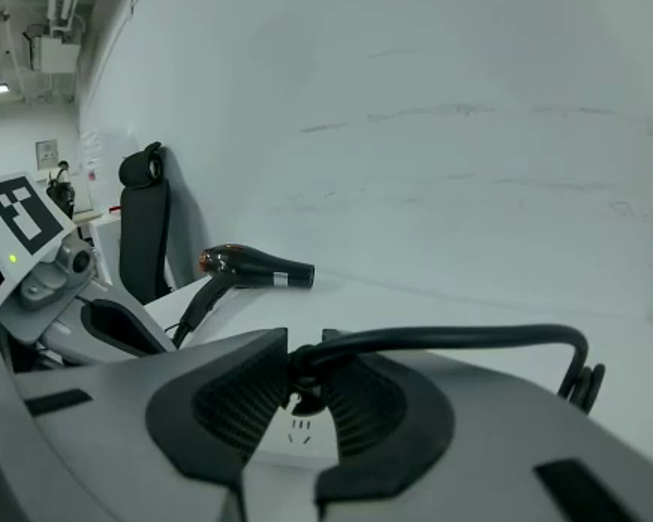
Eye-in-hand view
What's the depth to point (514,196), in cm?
27.8 centimetres.
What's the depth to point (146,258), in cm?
72.6 centimetres.
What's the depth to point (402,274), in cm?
42.1 centimetres.
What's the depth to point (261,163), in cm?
49.1 centimetres.
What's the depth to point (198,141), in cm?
58.6 centimetres.
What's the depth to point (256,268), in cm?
42.6 centimetres.
